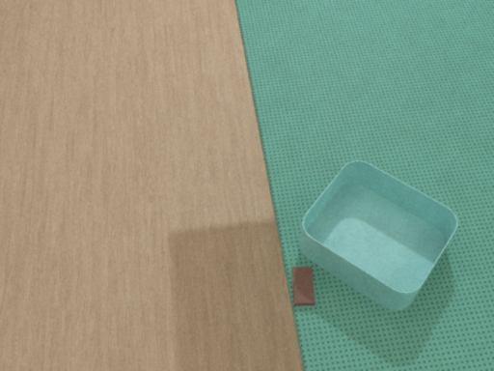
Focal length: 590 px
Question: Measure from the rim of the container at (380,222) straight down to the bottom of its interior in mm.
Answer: 74 millimetres.

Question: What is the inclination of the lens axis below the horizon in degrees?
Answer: 56°.

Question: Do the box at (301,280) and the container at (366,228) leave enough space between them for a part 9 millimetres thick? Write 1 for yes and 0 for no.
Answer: 1

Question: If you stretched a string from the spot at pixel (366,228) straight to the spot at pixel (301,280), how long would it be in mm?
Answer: 173 millimetres.

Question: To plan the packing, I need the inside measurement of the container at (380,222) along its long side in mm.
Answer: 229 millimetres.

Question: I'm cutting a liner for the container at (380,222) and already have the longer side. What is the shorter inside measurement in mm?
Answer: 198 millimetres.

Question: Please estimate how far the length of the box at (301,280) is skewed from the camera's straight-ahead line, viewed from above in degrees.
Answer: 1°.

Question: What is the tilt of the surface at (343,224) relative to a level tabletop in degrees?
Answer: 0°.

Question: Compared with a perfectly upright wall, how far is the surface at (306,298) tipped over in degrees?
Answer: 88°.

